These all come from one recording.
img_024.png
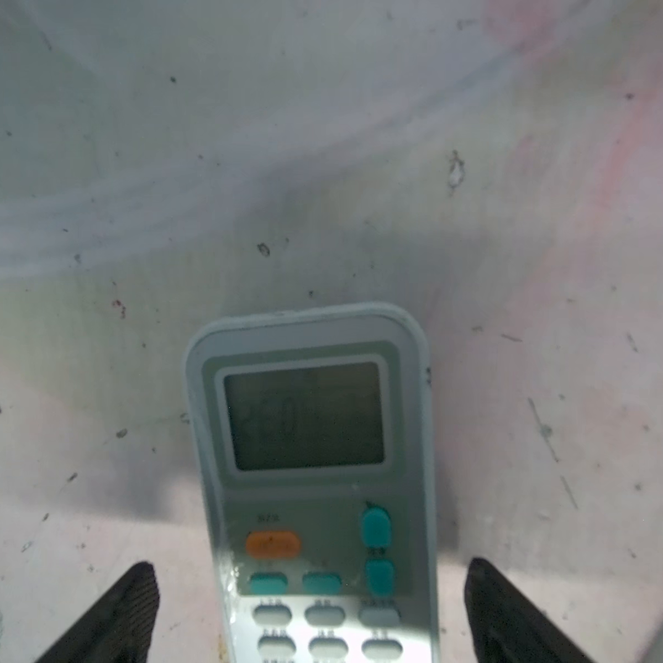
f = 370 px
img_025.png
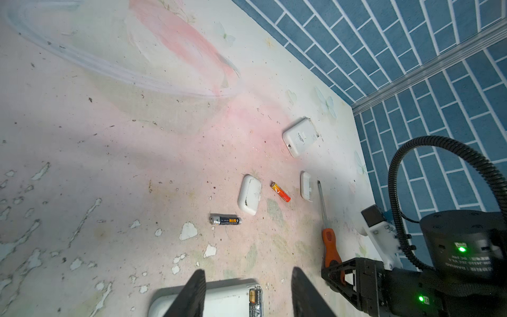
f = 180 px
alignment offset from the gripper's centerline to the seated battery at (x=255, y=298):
1.3 centimetres right / 14.1 centimetres down.
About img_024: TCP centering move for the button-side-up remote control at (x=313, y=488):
0.2 centimetres right / 2.4 centimetres up.
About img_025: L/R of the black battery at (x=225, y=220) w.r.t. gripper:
Left.
